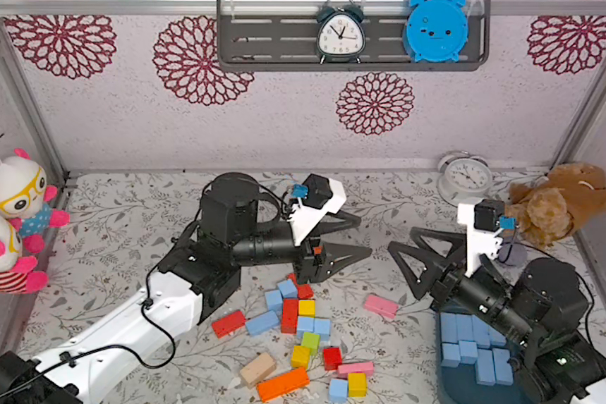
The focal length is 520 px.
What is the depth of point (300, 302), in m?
0.99
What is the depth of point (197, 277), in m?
0.59
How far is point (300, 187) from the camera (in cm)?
61.4
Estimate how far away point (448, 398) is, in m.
0.83
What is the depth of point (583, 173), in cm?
111.1
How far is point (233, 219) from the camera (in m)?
0.61
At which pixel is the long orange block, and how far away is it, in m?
(279, 386), 0.907 m
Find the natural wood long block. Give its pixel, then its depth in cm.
(258, 369), 90.6 cm
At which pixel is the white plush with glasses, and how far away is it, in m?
(17, 187), 0.953 m
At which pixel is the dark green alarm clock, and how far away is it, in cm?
(341, 35), 92.0 cm
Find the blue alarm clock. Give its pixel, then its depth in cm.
(436, 30), 91.7 cm
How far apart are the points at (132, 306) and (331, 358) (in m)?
0.48
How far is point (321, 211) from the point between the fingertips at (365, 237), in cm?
11.3
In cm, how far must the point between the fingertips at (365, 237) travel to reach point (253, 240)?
15.9
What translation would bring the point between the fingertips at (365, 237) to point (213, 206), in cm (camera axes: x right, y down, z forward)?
-19.0, -3.9, -12.1
